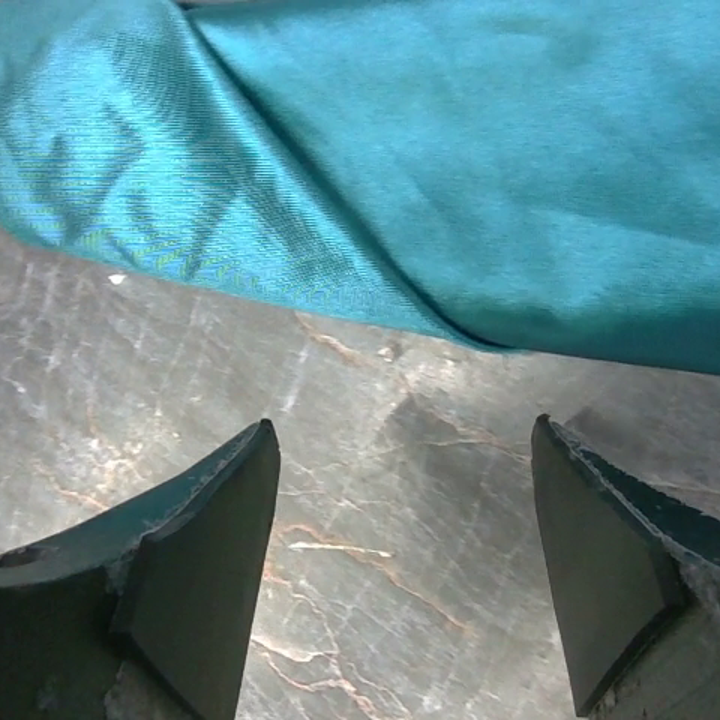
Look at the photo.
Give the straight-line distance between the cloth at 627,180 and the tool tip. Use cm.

Around 7.4 cm to the cloth at 627,180.

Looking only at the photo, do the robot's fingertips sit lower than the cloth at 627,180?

Yes.

